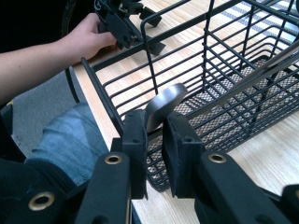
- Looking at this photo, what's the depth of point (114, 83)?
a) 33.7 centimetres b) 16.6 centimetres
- a)
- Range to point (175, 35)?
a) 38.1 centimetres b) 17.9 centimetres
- a)
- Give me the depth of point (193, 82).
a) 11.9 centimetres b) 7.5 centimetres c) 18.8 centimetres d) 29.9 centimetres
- d)
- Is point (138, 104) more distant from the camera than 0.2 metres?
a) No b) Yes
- b)
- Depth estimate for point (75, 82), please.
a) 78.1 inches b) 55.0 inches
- b)
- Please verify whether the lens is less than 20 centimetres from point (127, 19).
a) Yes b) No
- b)
